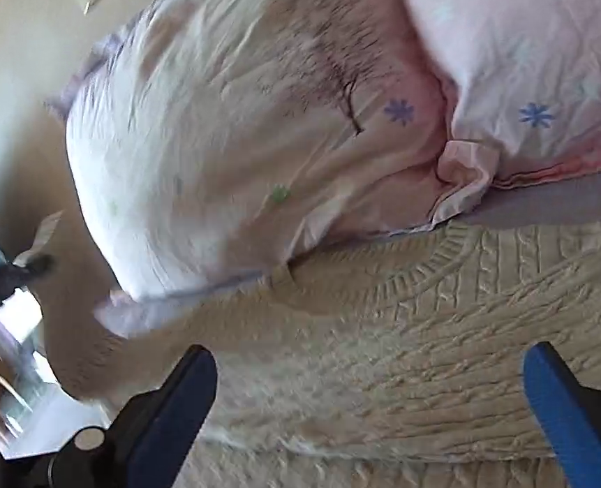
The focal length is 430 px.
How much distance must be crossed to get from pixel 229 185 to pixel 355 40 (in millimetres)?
187

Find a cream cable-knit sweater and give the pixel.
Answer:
[443, 340]

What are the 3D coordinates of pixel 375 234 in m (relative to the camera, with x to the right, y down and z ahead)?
(0.067, -0.009, 0.383)

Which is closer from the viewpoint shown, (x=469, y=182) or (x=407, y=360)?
(x=407, y=360)

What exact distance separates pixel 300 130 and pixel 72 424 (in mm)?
491

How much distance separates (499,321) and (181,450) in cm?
20.3

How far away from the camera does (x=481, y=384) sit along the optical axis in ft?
0.676

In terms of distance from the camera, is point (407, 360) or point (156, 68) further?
point (156, 68)

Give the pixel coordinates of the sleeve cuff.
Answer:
(49, 228)

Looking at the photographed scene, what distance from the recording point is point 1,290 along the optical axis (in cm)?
30.5

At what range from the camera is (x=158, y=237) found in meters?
0.501

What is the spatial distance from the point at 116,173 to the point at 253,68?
0.231 meters

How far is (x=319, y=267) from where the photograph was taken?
41.2cm

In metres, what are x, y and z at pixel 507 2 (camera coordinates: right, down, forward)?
(0.135, -0.168, 0.239)

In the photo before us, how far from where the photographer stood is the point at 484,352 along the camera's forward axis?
22.3 centimetres

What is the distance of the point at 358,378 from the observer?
0.889ft

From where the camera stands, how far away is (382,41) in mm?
337

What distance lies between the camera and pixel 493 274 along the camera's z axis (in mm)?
265
